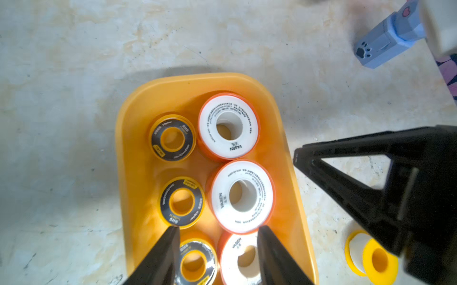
If I put my fingers on the right side of the sealing tape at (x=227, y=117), from the camera's view, are they between the sealing tape and the yellow spool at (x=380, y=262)? -> yes
Measured horizontally, which is nearer the right border of the photo: the yellow spool or the sealing tape? -> the yellow spool
